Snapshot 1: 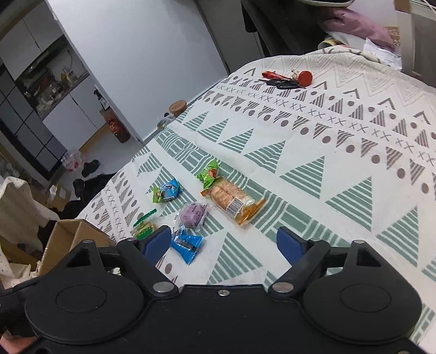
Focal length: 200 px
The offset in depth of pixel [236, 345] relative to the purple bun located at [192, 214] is -10.4 inches.
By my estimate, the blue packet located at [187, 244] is 10.7 inches from the camera.
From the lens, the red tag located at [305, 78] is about 16.4 inches away.
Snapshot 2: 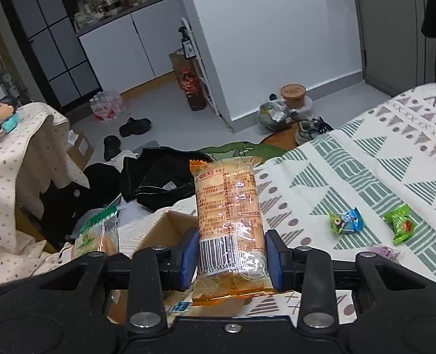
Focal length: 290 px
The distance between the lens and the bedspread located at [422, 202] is 16.1 inches.
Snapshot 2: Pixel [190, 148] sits 64.6 inches from the camera.
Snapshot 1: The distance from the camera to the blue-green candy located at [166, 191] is 14.3 inches.
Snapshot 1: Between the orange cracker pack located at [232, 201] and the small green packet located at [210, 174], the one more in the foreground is the orange cracker pack.
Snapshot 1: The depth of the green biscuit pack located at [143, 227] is 12.8 inches.
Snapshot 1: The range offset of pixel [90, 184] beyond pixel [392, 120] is 29.6 inches.
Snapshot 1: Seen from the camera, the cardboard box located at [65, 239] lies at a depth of 13.9 inches.
